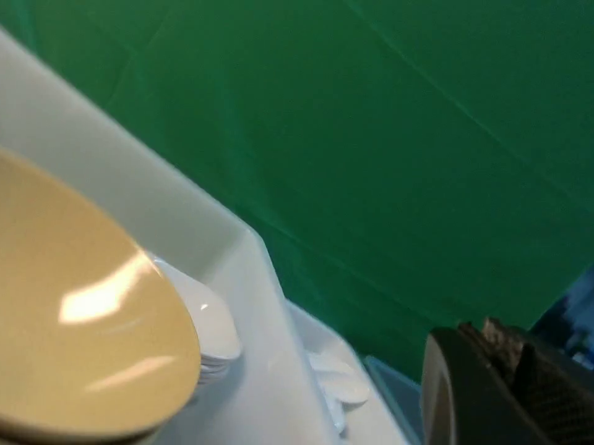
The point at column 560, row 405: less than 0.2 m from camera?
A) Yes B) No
A
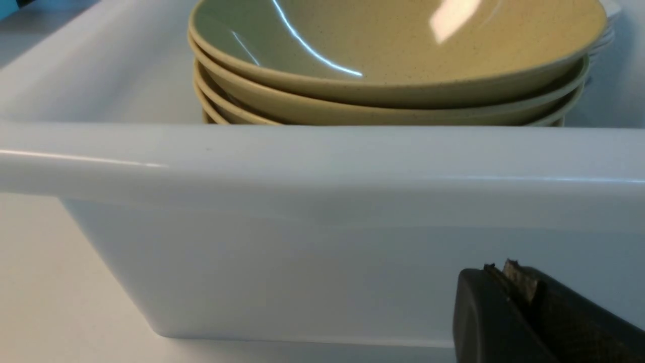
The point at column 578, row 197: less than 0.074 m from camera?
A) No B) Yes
A
